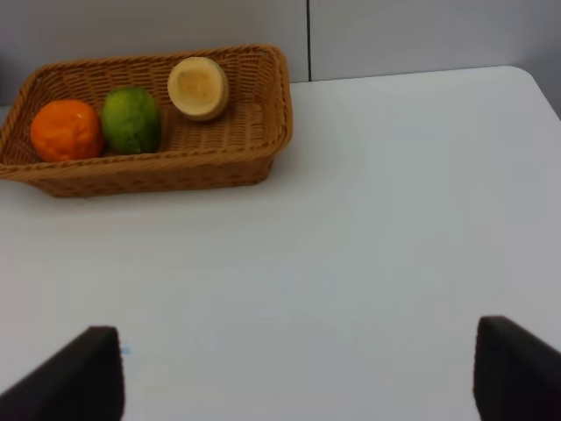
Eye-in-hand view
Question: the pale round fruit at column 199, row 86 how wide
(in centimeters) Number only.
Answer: 7

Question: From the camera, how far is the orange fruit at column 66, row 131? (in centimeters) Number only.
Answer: 52

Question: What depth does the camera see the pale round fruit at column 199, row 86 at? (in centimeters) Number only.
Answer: 57

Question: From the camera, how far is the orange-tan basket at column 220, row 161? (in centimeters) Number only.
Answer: 48

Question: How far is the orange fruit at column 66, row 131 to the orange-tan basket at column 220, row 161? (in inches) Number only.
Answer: 6

